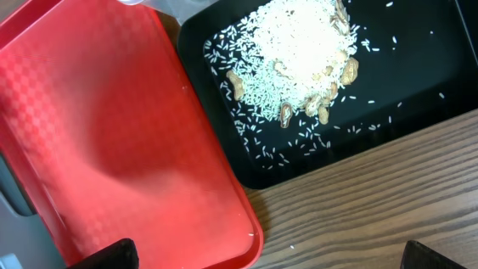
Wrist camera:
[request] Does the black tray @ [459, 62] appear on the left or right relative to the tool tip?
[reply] right
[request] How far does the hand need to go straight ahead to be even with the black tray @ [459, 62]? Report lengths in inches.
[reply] approximately 8.1in
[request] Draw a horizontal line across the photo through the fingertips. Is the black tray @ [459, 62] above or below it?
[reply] above
